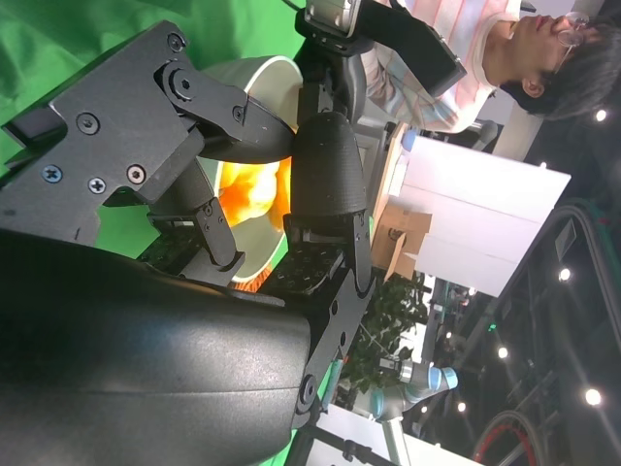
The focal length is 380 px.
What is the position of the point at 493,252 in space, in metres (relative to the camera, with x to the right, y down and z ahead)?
(1.235, 0.147, 2.615)

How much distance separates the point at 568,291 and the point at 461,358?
168.5cm

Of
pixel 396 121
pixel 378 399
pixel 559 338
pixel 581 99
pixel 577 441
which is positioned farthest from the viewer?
pixel 559 338

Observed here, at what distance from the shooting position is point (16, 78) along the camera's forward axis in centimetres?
19.6

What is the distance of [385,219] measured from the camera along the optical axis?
2452 mm

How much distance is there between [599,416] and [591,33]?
12.038 ft

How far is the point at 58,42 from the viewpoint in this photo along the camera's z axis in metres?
0.213

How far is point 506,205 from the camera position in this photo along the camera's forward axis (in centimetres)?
240.0

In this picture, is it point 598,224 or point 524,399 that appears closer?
point 598,224

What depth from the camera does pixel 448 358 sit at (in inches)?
204.19

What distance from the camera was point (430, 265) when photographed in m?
2.812

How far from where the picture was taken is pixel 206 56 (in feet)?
1.141

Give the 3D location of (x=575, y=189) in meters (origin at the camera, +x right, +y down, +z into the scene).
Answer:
(3.133, -0.507, 4.499)

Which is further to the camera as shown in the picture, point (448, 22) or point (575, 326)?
point (575, 326)

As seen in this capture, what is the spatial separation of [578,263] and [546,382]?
4.427 ft

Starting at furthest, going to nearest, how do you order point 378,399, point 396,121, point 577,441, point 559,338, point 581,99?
1. point 559,338
2. point 577,441
3. point 396,121
4. point 378,399
5. point 581,99

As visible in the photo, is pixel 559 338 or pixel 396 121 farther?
pixel 559 338

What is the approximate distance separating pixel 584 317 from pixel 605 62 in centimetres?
385.4

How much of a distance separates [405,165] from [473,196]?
50.8 cm

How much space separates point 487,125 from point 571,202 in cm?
243.4

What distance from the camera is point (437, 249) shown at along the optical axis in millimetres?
2721

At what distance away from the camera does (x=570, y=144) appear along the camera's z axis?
4.854 metres

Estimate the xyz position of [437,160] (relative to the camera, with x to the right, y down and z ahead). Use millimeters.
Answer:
(764, -449, 2376)
